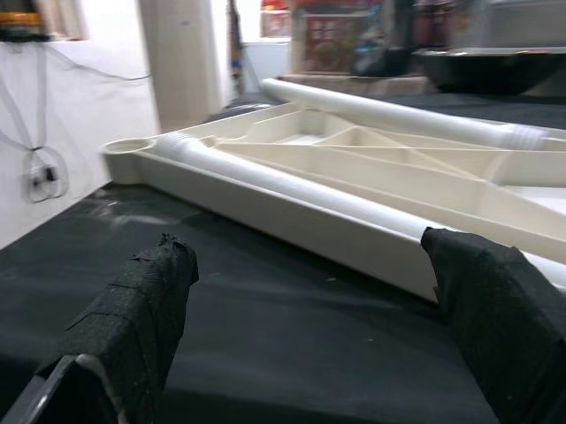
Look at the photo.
Give me the direct distance from the spot at column 292, row 128 to the spot at column 410, row 156. [inches]
8.0 in

Give me the direct distance from the spot at column 153, row 332 to the spot at column 309, row 147. [inches]
11.3 in

Give me the direct distance from the spot at column 453, row 169 to the spot at column 386, row 143. [inches]
3.8 in

is the spot at column 292, row 128 closer than 40 in to the camera
Yes or no?
yes

What's the depth of the spot at column 386, row 143 in this frame in inches?
15.7 in

